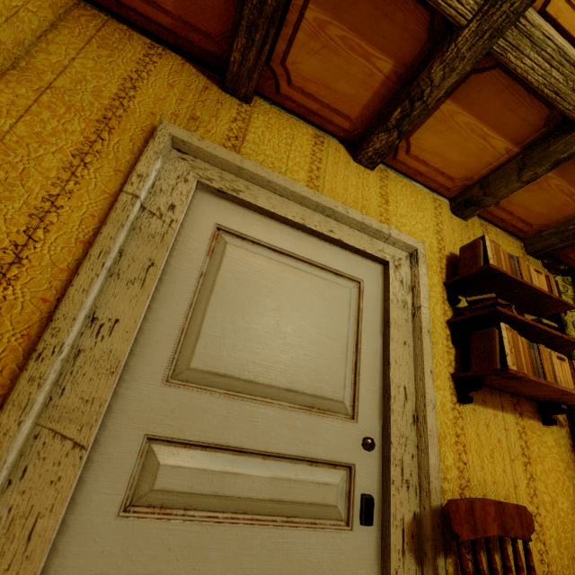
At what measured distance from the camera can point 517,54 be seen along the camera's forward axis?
123 centimetres

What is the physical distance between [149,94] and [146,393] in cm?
132

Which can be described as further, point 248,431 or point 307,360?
point 307,360

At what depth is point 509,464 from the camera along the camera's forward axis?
4.79 feet

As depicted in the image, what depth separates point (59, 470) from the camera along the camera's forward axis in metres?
0.78

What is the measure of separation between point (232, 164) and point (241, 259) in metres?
0.45

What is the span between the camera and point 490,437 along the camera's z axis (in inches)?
57.7

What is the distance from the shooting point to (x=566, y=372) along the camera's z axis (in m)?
1.53

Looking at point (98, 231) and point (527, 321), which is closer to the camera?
point (98, 231)

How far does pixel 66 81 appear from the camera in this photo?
119 cm

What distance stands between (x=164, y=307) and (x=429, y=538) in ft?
4.41

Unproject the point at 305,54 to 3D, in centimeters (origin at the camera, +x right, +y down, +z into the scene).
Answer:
(9, -117, 145)

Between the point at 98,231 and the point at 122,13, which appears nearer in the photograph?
the point at 98,231

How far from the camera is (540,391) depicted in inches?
58.3

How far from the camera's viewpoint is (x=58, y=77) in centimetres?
118

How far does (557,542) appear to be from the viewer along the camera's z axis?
1.41 metres

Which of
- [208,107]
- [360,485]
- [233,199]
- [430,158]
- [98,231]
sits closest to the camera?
[98,231]

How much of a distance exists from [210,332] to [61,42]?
142cm

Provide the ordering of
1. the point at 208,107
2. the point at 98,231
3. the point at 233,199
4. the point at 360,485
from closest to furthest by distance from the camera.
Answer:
the point at 98,231, the point at 360,485, the point at 233,199, the point at 208,107

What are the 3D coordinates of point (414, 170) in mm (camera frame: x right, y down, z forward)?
(859, -793, 1943)

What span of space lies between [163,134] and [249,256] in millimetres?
631

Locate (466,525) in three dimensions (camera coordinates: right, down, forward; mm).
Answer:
(644, 853, 1032)

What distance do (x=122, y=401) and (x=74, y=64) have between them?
1.41 metres
